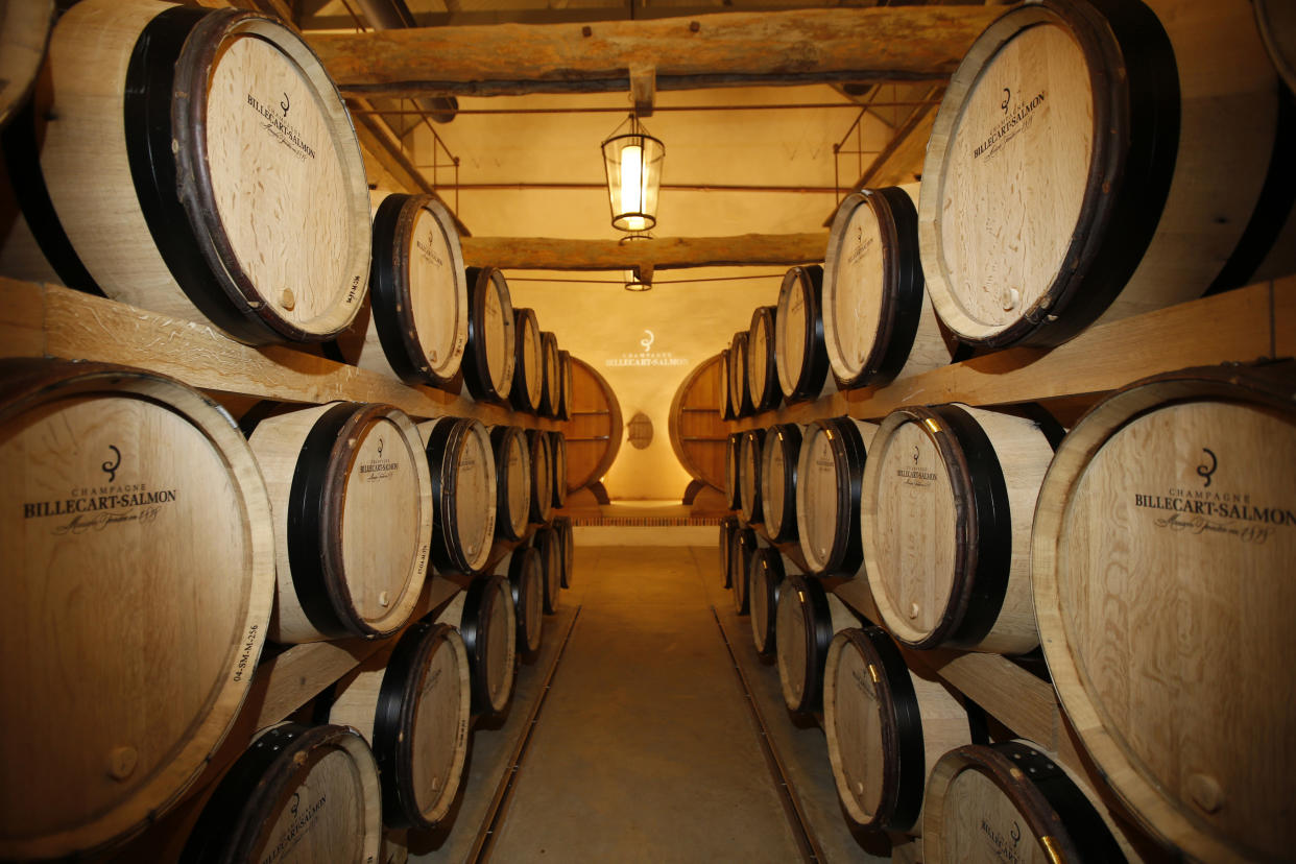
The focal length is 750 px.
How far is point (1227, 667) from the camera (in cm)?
127.2
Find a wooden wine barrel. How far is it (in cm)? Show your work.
Location: (955, 525)
Opposite edges: (953, 644), (955, 406)
Apparent span = sqrt((955 - 953)^2 + (644 - 406)^2) = 238 px
Physical span ≈ 55.3 cm
Depth = focal length * physical span / apparent span = 750 * 55.3 / 238 = 174.3 cm
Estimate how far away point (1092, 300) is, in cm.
144.7
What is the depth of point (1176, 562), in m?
1.322
